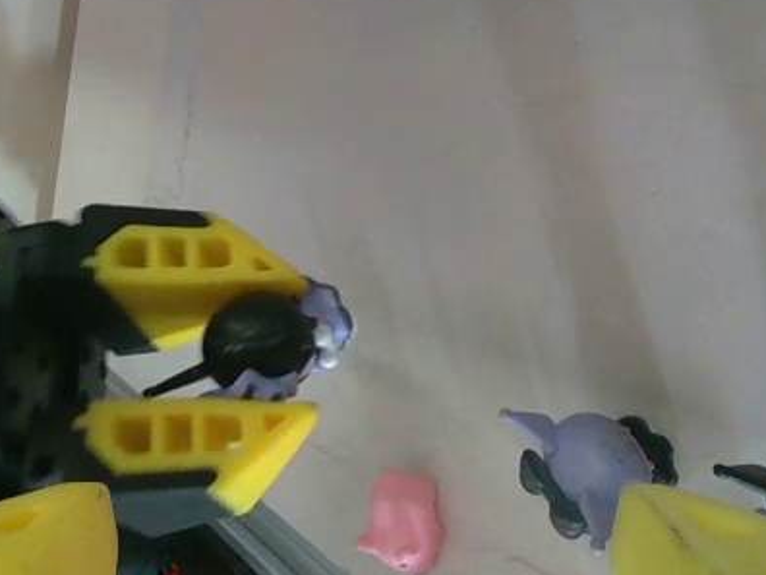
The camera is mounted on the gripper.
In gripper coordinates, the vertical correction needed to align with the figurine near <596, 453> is 0.10 meters down.
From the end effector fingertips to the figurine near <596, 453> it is 0.17 meters.
